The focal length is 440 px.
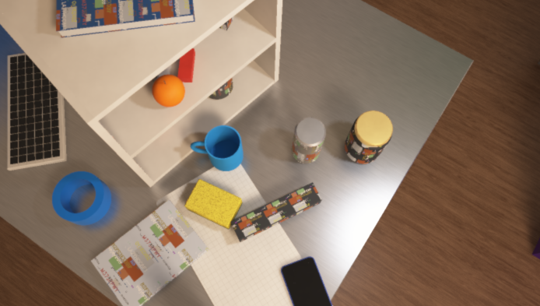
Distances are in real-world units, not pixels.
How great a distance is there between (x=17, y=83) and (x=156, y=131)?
47.7 cm

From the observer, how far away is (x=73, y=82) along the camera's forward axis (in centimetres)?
66.6

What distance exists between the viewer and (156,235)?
36.78 inches

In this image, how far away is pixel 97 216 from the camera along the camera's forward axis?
3.094ft

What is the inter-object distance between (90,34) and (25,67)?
1.632ft

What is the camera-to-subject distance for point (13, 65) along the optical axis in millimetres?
1074

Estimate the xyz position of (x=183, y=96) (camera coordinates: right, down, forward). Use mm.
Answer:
(-163, -107, 825)

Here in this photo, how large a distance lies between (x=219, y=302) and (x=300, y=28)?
698mm

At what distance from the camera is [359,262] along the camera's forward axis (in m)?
1.607

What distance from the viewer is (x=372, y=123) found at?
0.913 m

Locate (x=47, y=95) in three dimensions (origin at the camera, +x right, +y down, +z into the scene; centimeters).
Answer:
(-53.5, -13.8, 104.7)

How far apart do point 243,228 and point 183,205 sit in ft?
0.508

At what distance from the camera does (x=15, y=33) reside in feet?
2.274

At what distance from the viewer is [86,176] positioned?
3.114 feet

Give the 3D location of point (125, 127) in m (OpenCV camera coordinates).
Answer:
(-0.276, -0.049, 0.833)

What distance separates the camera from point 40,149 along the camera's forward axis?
100.1 centimetres
